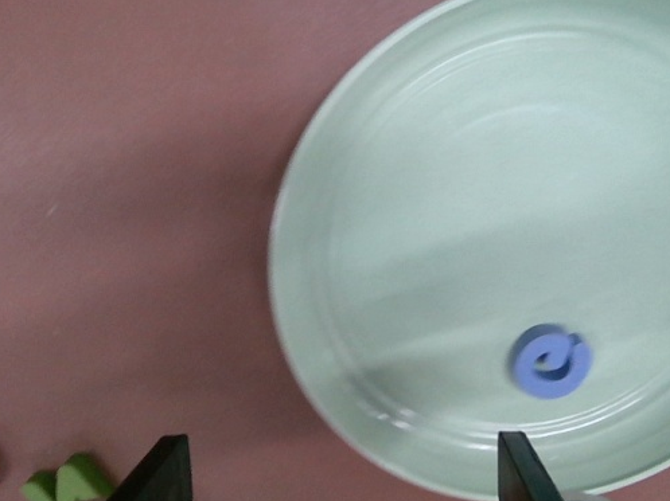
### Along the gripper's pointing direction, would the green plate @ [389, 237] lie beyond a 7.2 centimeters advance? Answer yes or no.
No

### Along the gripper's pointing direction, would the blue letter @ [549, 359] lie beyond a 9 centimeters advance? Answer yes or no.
No

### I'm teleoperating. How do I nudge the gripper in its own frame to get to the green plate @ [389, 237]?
Right 1.5 centimeters; up 6.1 centimeters; forward 4.3 centimeters

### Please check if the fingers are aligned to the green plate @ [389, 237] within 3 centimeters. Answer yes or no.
No

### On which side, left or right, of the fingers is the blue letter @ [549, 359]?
Right

